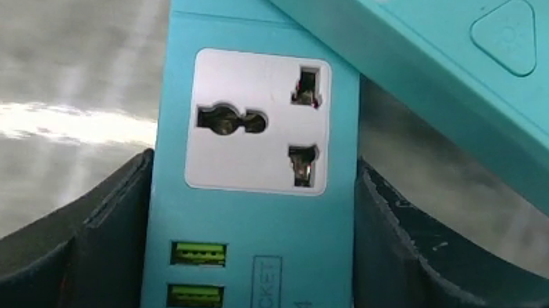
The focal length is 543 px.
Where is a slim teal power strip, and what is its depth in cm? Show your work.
Location: (252, 116)
Opposite edges: (159, 129), (355, 148)
Size in pixels = √((355 - 159)² + (148 - 129)²) = 197 px
Real size ≈ 4.7 cm
Depth = focal length × real size / size in pixels = 543 × 4.7 / 197 = 13.0 cm
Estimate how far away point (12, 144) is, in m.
0.156
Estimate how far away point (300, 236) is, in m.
0.125
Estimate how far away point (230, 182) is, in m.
0.124
